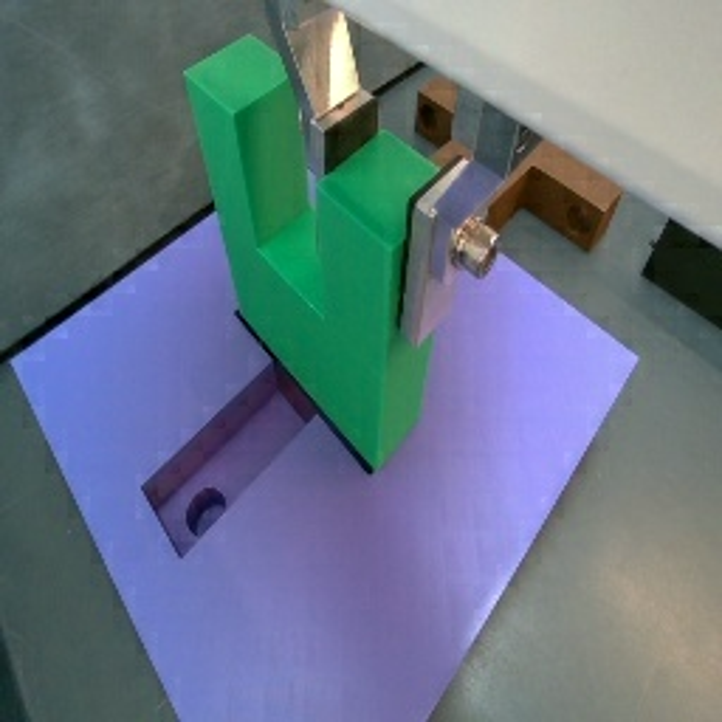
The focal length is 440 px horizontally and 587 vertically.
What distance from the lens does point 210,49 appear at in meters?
0.356

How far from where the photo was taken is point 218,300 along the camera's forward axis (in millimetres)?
246

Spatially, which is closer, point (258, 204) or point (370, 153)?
point (370, 153)

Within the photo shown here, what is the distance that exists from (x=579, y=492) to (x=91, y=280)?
0.341m

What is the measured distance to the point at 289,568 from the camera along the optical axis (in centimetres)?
17.8

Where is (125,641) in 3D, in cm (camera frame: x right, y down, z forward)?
(-11.2, 10.3, 21.5)

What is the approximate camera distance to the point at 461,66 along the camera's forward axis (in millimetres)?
74

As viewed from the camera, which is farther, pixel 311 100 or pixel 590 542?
pixel 590 542

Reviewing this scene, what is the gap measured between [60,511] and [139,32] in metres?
0.263

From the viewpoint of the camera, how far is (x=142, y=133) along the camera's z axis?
0.333 metres

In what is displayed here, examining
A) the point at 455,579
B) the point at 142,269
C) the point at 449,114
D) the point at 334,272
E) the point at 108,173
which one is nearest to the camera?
the point at 334,272

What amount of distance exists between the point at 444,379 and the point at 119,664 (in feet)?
0.617

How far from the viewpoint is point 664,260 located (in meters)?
0.306

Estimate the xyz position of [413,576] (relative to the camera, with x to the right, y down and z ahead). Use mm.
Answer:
(24, 63, 175)

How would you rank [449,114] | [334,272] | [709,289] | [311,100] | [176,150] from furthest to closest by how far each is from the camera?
[449,114]
[176,150]
[709,289]
[334,272]
[311,100]

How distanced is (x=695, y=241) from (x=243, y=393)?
296 millimetres

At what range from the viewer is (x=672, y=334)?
0.296 m

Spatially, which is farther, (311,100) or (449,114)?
(449,114)

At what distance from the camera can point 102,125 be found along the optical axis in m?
0.319

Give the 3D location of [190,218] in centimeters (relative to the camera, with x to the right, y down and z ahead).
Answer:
(-13.2, -8.9, 35.8)

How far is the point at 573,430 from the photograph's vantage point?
7.99 inches

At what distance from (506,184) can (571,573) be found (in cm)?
20.9
